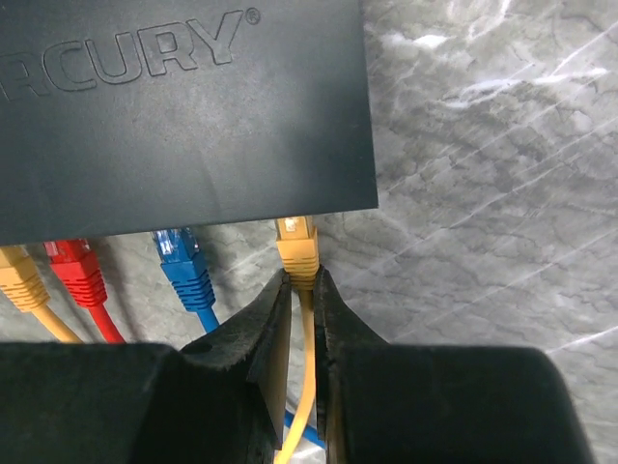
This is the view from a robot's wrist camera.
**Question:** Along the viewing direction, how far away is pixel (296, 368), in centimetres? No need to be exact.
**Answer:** 17

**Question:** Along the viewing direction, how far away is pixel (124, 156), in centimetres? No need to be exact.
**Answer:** 12

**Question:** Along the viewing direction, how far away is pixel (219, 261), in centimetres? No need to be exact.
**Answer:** 15

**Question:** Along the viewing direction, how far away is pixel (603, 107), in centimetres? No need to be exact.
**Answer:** 11

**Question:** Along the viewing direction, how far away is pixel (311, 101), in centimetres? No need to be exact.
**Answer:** 11

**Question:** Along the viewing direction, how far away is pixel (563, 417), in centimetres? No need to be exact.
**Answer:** 3

